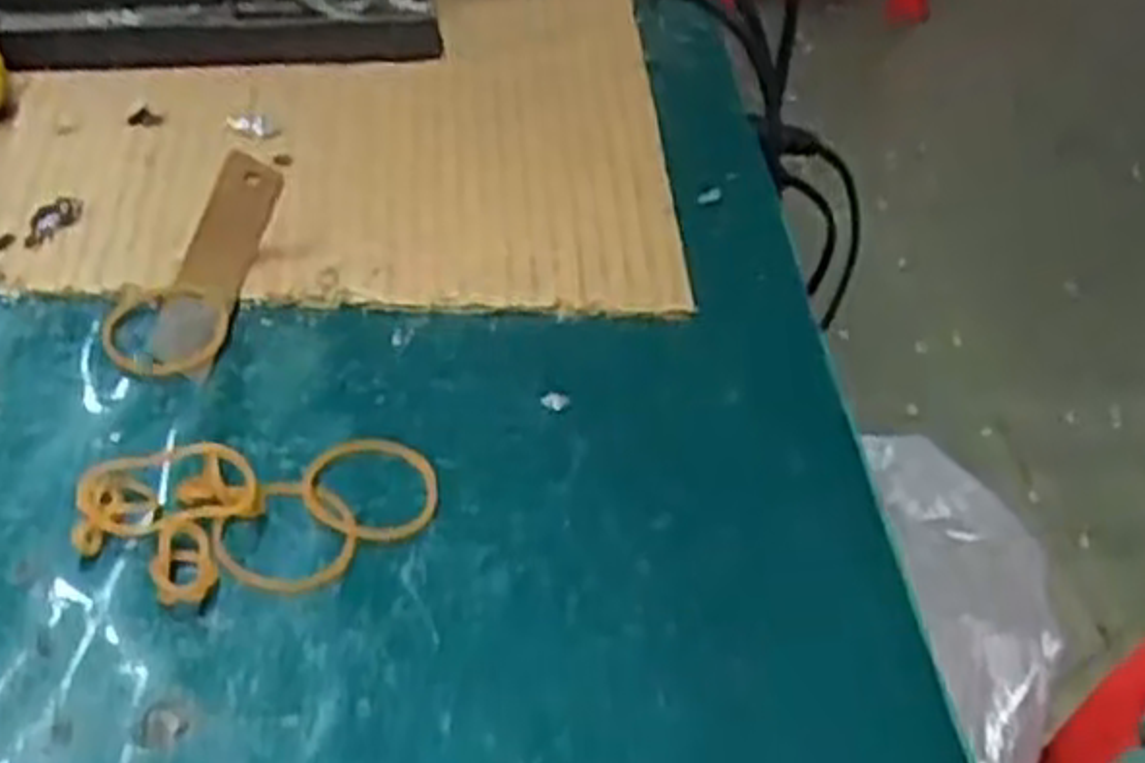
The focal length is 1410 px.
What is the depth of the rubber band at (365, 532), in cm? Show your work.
Endpoints: (298, 489), (439, 489)
Actual size: about 3.2 cm
Size in pixels = 439 - 298 = 141 px
Depth = focal length * actual size / size in pixels = 1410 * 3.2 / 141 = 32.0 cm
